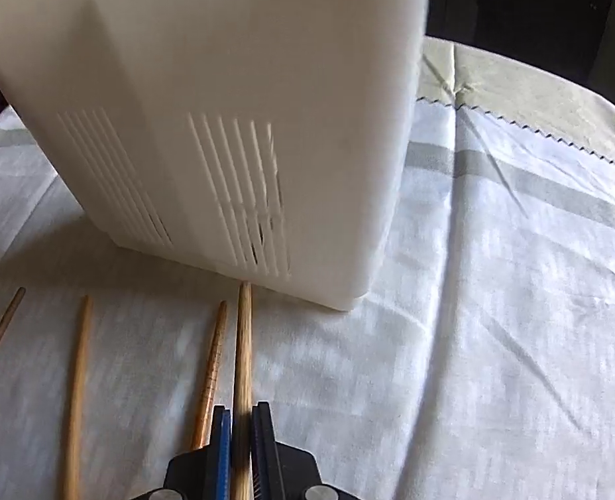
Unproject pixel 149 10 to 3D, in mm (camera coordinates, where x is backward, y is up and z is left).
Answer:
(-75, 55, 31)

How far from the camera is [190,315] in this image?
0.176 m

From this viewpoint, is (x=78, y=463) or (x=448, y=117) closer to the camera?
(x=78, y=463)

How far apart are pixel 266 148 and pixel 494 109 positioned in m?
0.236

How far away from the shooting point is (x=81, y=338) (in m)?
0.168

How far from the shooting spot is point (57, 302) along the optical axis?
182mm

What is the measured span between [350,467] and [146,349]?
0.102 m

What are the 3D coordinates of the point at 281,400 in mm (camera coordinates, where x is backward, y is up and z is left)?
(-154, -59, 9)

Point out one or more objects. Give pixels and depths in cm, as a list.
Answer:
- darker ridged chopstick (210, 367): 16.0 cm
- holder (224, 103): 9.6 cm

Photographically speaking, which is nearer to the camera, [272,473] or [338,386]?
[272,473]

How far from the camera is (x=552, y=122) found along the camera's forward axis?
266 mm

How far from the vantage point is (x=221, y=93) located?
0.094 m

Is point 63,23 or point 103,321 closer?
point 63,23

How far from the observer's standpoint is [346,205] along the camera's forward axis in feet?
0.380

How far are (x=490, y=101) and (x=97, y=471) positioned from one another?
33.5 centimetres

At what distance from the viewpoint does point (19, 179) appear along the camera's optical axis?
0.803ft

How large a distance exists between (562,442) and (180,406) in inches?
6.66

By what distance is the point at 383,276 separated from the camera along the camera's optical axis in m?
0.186
